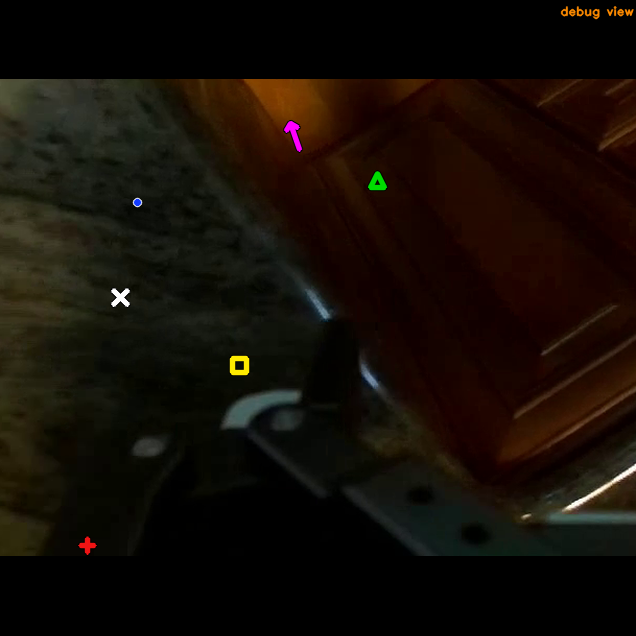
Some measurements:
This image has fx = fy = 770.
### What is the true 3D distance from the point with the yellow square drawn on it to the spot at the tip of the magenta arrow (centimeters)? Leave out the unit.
94.1

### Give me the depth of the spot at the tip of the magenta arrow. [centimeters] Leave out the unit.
125.6

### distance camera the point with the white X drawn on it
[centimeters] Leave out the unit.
35.1

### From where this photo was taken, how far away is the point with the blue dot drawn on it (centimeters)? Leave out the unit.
33.0

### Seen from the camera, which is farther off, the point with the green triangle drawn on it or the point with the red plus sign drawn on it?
point with the green triangle drawn on it

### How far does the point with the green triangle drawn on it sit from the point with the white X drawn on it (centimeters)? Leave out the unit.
71.8

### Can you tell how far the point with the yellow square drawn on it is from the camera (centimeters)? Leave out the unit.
37.9

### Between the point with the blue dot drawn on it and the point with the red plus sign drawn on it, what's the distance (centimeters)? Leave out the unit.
25.1

